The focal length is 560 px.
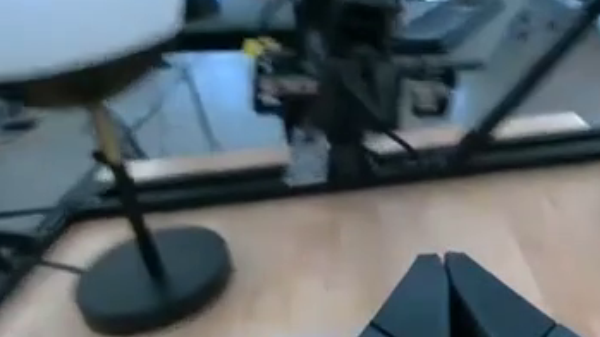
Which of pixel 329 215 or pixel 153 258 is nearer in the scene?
pixel 153 258

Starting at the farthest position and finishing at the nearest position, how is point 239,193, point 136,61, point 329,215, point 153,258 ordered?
point 239,193 → point 329,215 → point 153,258 → point 136,61

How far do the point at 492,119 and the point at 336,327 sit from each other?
1.168 feet

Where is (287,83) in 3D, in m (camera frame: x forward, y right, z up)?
(0.502, -0.009, 0.075)

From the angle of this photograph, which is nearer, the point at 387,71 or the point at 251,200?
the point at 387,71

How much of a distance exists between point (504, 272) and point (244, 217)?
1.091 ft

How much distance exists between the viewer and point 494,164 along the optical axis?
703 millimetres

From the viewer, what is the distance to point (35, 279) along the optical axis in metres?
0.673

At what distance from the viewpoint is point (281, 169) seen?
79.0cm

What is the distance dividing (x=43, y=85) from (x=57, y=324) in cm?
26.2

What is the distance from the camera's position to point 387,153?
76.1 cm

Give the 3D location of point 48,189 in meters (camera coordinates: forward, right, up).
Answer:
(3.133, -1.291, -0.114)

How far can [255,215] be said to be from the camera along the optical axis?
71.8 cm

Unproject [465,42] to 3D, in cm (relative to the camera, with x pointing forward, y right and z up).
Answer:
(105.0, 32.1, 24.6)

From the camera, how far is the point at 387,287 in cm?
53.8

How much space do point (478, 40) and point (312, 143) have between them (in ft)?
1.498

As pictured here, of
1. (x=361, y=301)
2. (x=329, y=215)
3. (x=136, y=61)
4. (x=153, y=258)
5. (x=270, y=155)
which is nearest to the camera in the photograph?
(x=136, y=61)

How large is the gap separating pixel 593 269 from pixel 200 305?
1.254ft

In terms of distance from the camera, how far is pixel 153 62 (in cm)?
49.2

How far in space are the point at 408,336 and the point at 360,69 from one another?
0.441 meters

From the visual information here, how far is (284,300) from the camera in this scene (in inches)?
21.75

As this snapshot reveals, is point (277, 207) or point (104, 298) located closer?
point (104, 298)

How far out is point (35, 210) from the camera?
9.531 ft
